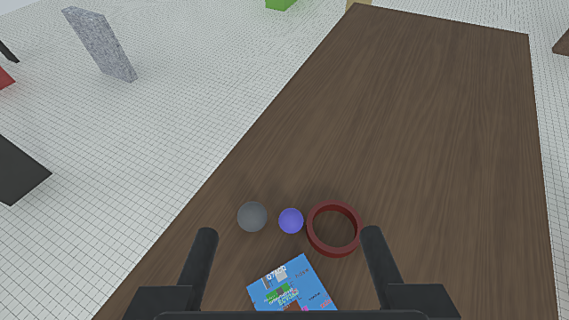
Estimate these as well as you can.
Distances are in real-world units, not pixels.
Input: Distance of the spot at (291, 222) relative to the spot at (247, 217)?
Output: 3 inches
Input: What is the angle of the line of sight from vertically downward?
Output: 37°
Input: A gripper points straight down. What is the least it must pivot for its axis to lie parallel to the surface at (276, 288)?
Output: 90°
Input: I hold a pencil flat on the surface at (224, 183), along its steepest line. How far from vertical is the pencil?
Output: 90°
